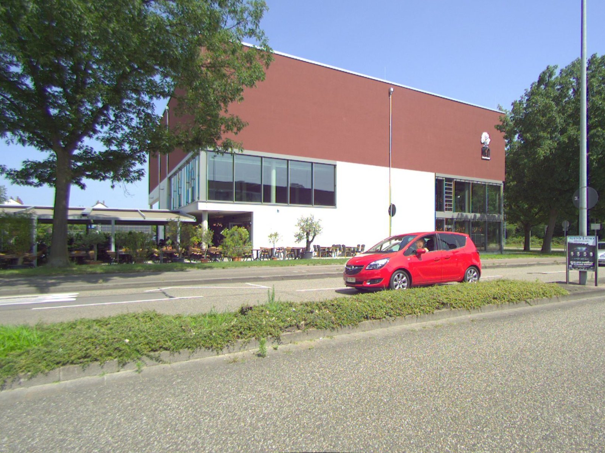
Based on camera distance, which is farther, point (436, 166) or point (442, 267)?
point (436, 166)

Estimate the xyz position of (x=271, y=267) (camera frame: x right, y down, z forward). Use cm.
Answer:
(-130, 170, 1600)

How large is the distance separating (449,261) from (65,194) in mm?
14271

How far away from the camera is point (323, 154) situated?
28.6m

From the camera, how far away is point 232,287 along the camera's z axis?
10671 mm

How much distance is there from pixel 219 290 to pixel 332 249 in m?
19.2

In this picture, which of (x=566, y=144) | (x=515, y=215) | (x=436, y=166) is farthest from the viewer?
(x=515, y=215)

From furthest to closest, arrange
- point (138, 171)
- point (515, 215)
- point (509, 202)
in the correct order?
point (509, 202), point (515, 215), point (138, 171)

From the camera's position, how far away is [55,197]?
14.6 metres

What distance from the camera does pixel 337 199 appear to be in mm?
29264

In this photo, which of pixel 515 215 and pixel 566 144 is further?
pixel 515 215

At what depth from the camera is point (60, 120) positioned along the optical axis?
13.5 m

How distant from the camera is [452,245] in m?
10.3

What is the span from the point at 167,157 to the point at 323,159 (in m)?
16.5

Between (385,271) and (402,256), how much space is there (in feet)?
1.89

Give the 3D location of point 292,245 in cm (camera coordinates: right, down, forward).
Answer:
(-69, 134, 2738)

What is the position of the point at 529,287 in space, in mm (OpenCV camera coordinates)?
(4750, 1222, 7559)

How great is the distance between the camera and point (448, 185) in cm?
3523

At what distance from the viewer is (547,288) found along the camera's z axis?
7844 millimetres

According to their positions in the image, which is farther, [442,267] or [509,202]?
[509,202]

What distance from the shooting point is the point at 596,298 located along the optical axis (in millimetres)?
7873

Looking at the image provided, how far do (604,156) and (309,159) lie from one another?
73.8 feet

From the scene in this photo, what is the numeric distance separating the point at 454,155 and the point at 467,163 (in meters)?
1.90
